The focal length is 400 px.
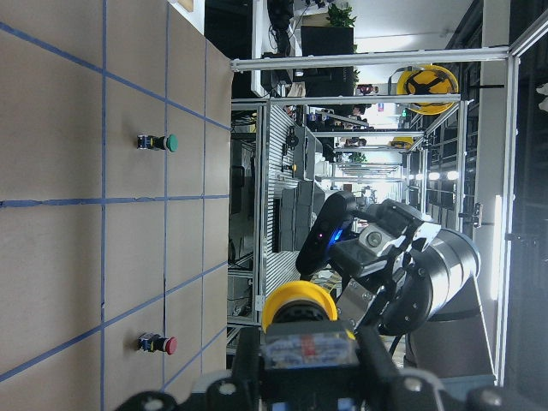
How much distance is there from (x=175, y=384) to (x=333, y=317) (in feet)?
3.38

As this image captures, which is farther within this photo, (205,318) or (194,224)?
(205,318)

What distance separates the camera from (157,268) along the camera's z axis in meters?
0.96

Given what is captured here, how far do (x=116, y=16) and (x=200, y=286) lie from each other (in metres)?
0.77

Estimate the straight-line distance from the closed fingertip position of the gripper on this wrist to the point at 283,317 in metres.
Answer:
0.02

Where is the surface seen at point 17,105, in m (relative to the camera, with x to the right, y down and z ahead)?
(-0.365, -0.143, 0.558)

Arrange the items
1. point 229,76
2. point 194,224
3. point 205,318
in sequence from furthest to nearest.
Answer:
point 229,76
point 205,318
point 194,224

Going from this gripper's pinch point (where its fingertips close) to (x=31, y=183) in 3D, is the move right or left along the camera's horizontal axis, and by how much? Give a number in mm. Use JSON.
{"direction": "left", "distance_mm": 375}

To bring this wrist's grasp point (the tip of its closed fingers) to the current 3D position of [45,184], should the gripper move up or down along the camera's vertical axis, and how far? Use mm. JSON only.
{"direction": "up", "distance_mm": 92}

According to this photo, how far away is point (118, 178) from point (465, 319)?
2.182ft

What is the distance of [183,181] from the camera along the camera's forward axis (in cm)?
108.4

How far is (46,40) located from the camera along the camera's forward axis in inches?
23.72

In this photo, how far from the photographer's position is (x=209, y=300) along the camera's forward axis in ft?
4.26

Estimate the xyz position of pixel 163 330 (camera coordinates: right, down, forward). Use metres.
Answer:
(-0.285, 0.311, 0.998)

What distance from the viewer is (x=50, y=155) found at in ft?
2.03

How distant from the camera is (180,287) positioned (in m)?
1.08

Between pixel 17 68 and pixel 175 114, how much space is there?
484 millimetres

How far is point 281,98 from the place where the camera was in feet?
7.20

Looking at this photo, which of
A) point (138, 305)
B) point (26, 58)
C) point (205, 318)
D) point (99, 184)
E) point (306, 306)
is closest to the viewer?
point (306, 306)

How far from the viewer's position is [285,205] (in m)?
2.31

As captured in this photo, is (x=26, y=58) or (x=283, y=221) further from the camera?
(x=283, y=221)

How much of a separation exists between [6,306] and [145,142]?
430 millimetres

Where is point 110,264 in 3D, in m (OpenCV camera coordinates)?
(-0.326, 0.112, 0.777)

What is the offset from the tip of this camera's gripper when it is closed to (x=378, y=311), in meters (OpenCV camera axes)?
(0.056, 0.013, 0.107)

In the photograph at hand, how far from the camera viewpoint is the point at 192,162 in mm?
1129

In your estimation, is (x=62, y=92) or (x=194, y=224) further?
(x=194, y=224)

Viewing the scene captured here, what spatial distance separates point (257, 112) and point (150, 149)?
1.31 m
